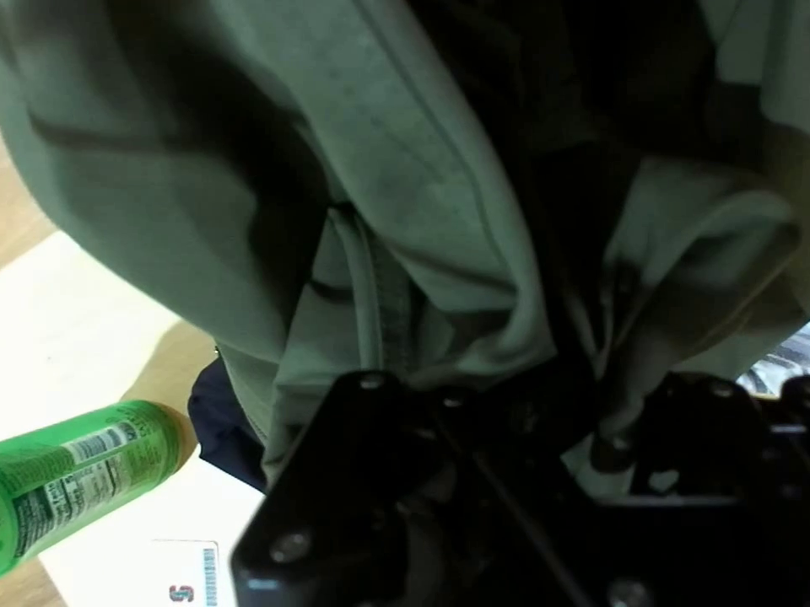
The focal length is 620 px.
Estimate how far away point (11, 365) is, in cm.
47.0
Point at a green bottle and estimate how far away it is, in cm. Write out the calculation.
Location: (65, 489)
Opposite edges: (38, 429), (72, 533)
Span in the image = sqrt((72 - 38)^2 + (533 - 429)^2) = 109 px
Actual span: about 6.4 cm
Distance from the camera = focal length * actual span / span in the image = 620 * 6.4 / 109 = 36.4 cm
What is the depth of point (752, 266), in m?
0.144
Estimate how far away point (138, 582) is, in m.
0.468
